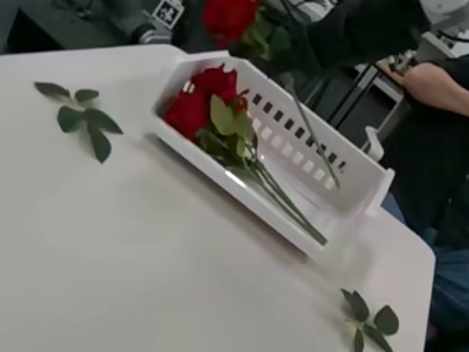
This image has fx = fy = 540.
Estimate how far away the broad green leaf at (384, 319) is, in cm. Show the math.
True size ≈ 4.0 cm
Endpoints: (377, 312), (397, 331)
Apparent size = √((397 − 377)² + (331 − 312)²) = 28 px
Distance from the camera = focal length × true size / apparent size = 540 × 4.0 / 28 = 77.1 cm
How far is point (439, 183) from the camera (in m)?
1.60
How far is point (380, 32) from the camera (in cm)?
64.1
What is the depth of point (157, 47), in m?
1.10
